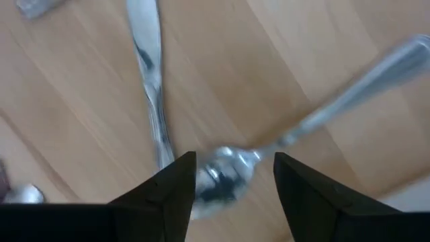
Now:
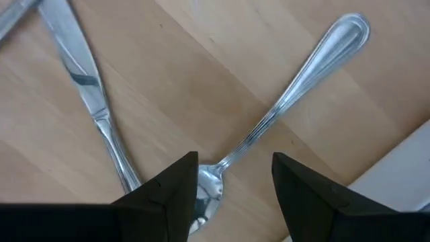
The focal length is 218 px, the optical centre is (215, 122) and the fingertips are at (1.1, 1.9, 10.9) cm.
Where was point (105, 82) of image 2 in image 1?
[164, 51]
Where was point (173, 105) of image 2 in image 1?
[222, 86]
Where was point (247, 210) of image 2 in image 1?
[268, 204]
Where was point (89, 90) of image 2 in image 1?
[147, 63]
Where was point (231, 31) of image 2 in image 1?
[300, 29]
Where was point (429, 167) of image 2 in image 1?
out of view
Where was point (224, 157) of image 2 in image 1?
[260, 147]
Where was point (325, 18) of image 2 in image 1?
[394, 33]
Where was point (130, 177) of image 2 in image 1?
[165, 148]
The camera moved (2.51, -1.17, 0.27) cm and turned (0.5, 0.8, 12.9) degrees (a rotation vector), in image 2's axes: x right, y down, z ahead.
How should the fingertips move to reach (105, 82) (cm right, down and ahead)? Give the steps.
Same point in image 1: (164, 51)
Lens distortion: small
With the camera's turn undone = (164, 51) rotated by (-0.5, -0.8, -12.9) degrees = (147, 66)
Parallax in x = 147 − 105 = 42 px
Pixels from centre = 147 − 215 = -68 px
Depth = (focal length × move right − pixels from centre × move ahead) ÷ parallax = (218 × 2.51 − (-68) × 0.27) ÷ 42 = (547.18 − (-18.36)) ÷ 42 = 565.54 ÷ 42 = 13.5 cm
Right of the camera = (x − centre x) × depth ÷ focal length = (105 − 215) × 13.5 ÷ 218 = -6.8 cm
Down from the camera = (y − centre y) × depth ÷ focal length = (82 − 122) × 13.5 ÷ 218 = -2.5 cm
From the fingertips = (right, down, depth) − fingertips = (-6.8, -2.5, 13.5) − (1.1, 1.9, 10.9) = (-7.9, -4.4, 2.6) cm
Would closing now pinch that exact spot? no
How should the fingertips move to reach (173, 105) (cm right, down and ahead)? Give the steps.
Same point in image 1: (222, 86)
Lens distortion: small
With the camera's turn undone = (222, 86) rotated by (-0.5, -0.8, -12.9) degrees = (211, 88)
Parallax in x = 211 − 173 = 38 px
Pixels from centre = 211 − 215 = -4 px
Depth = (focal length × move right − pixels from centre × move ahead) ÷ parallax = (218 × 2.51 − (-4) × 0.27) ÷ 38 = (547.18 − (-1.08)) ÷ 38 = 548.26 ÷ 38 = 14.4 cm
Right of the camera = (x − centre x) × depth ÷ focal length = (173 − 215) × 14.4 ÷ 218 = -2.8 cm
Down from the camera = (y − centre y) × depth ÷ focal length = (105 − 122) × 14.4 ÷ 218 = -1.1 cm
From the fingertips = (right, down, depth) − fingertips = (-2.8, -1.1, 14.4) − (1.1, 1.9, 10.9) = (-3.9, -3.0, 3.5) cm
Would closing now pinch that exact spot? no
